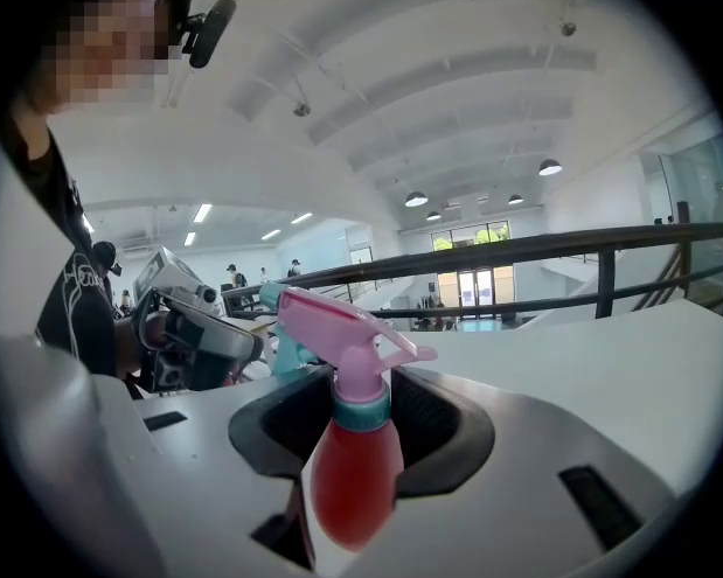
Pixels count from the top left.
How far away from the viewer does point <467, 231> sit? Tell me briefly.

About 6.70m.

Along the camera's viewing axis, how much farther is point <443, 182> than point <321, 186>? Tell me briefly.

Depth difference is 1.48m.

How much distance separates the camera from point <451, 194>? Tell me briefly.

That's 6.22m.

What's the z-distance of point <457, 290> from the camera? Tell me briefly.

6.93m from the camera.

